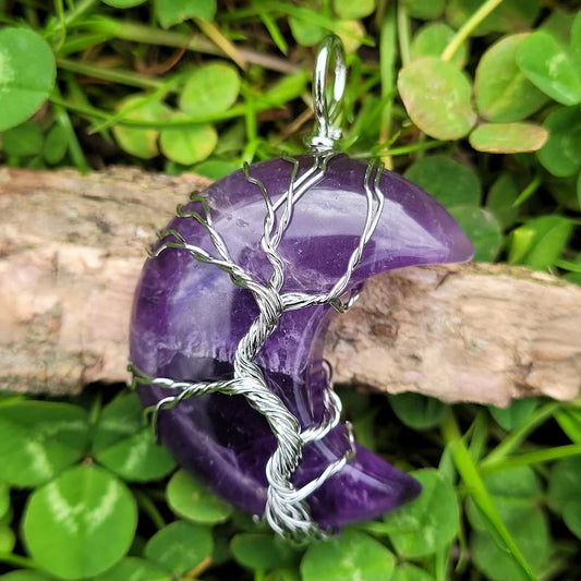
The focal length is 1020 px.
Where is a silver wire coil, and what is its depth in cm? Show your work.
Position in the image: (275, 306)
Endpoints: (266, 520), (331, 36)
Apparent size = √((331 - 266)² + (520 - 36)²) = 488 px
Actual size ≈ 5.2 cm
Distance from the camera = focal length · actual size / apparent size = 1020 · 5.2 / 488 = 10.9 cm
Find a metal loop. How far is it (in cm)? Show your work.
Position in the image: (325, 98)
Endpoints: (323, 153), (333, 35)
Apparent size = √((333 - 323)² + (153 - 35)²) = 118 px
Actual size ≈ 1.3 cm
Distance from the camera = focal length · actual size / apparent size = 1020 · 1.3 / 118 = 11.2 cm
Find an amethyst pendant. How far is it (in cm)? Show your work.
Position in the image: (275, 327)
Endpoints: (244, 506), (331, 39)
Apparent size = √((331 - 244)² + (506 - 39)²) = 475 px
Actual size ≈ 5.1 cm
Distance from the camera = focal length · actual size / apparent size = 1020 · 5.1 / 475 = 11.0 cm
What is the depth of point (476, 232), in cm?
12.6
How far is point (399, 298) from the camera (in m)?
0.118
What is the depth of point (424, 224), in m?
0.109
